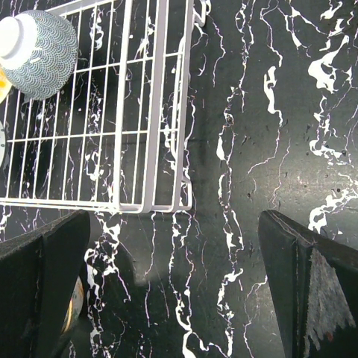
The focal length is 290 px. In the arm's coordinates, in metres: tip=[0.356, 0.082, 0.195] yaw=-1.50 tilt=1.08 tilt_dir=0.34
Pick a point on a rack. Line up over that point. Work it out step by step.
Rack: pixel (152, 111)
Spot straight below the gripper: (253, 219)
Error right in the image ≈ -0.059 m
Error up in the image ≈ 0.089 m
Image right, in the arm's axes = (cos(yaw), sin(yaw)) = (cos(-1.50), sin(-1.50)) = (0.071, -0.997)
Image up, in the arm's axes = (-sin(yaw), cos(yaw)) = (0.997, 0.071)
Move = error right * image right + error up * image up = -0.059 * (0.071, -0.997) + 0.089 * (0.997, 0.071) = (0.085, 0.065) m
New position = tip + move = (0.356, 0.082) + (0.085, 0.065) = (0.441, 0.147) m
Distance to move = sqrt(0.085^2 + 0.065^2) = 0.107 m
Lined up already (within 0.02 m)? 0.107 >= 0.02, so no
